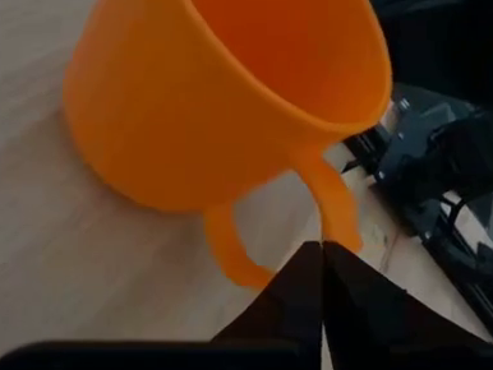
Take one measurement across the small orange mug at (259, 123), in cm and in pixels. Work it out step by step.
Real size ≈ 10.4 cm
Endpoints: (69, 123), (374, 123)
Size in pixels = 374 - 69 = 305 px
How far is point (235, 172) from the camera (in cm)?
13.2
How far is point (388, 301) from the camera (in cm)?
7.1
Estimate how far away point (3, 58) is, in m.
0.144
